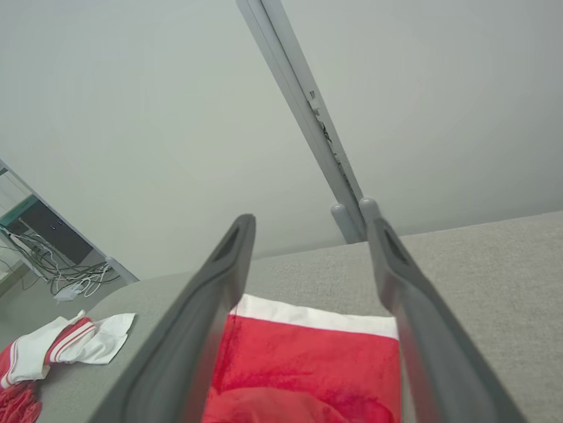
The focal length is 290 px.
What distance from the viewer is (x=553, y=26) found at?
33.9 centimetres

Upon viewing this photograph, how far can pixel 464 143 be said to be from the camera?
0.482 m

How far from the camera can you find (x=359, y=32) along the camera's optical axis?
435mm

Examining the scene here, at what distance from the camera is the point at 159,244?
3.334 feet

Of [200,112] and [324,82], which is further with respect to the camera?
[200,112]

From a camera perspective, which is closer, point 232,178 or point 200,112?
point 200,112

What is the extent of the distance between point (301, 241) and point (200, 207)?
29.3 cm

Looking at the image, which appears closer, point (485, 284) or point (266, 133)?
point (485, 284)

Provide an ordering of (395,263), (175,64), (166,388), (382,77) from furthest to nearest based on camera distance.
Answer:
1. (175,64)
2. (382,77)
3. (395,263)
4. (166,388)

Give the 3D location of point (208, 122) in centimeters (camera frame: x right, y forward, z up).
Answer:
(-15.5, 63.6, 19.1)

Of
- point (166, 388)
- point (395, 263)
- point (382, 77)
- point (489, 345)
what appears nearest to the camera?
point (166, 388)

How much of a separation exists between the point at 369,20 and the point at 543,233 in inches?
14.87

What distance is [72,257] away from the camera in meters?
2.003

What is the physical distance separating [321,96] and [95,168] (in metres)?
0.690

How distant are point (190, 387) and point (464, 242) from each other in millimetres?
318

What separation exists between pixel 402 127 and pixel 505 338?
0.402 meters

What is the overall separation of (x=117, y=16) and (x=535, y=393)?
77.4 centimetres

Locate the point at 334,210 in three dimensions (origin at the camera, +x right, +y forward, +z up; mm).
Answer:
(127, 679, 2)

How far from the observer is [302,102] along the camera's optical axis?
546 mm

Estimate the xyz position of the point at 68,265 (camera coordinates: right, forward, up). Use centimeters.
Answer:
(-136.8, 198.4, -34.7)

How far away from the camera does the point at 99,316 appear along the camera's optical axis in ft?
1.923

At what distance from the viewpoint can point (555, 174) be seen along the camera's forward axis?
0.458 meters

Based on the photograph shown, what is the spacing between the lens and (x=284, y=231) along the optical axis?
30.85 inches
